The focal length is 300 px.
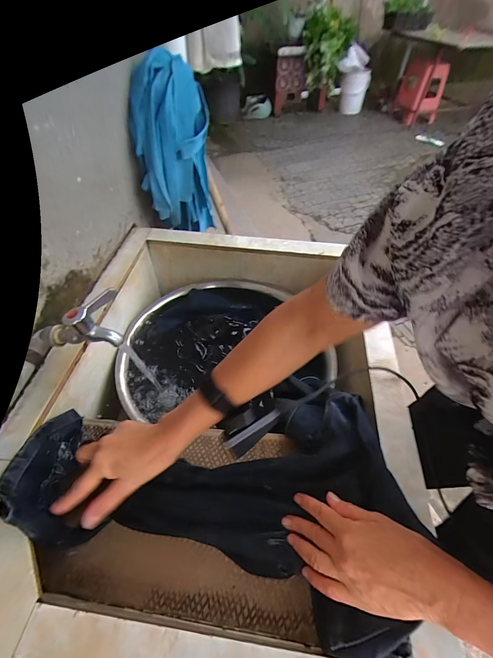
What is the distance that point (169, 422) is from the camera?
364 mm

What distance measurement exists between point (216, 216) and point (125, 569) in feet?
2.462

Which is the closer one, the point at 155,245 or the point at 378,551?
the point at 378,551

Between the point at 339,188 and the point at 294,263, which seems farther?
the point at 339,188

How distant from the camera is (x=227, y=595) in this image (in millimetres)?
335

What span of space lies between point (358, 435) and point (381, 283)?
0.769 feet

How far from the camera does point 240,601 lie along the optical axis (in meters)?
0.330

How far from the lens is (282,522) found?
1.199 feet

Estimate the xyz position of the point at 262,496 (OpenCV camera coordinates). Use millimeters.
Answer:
(20, 209, 382)

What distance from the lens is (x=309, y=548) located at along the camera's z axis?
0.323 metres

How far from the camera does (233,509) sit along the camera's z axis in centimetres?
37.6

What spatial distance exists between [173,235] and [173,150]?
166 mm

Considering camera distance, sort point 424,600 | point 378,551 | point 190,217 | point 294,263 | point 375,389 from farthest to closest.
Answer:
point 190,217 → point 294,263 → point 375,389 → point 378,551 → point 424,600

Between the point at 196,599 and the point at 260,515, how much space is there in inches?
4.26

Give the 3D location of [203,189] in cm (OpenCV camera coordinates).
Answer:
(-10.5, -34.0, 74.3)

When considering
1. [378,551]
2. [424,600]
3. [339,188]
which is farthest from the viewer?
[339,188]

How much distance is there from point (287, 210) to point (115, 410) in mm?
1977

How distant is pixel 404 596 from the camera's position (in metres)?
0.257

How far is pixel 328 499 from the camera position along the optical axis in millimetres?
350

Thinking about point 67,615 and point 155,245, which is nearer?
point 67,615

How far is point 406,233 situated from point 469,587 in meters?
0.274

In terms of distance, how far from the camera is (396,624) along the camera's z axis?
26.9 centimetres

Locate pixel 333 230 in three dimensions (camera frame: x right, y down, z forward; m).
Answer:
(0.620, -0.699, 2.167)
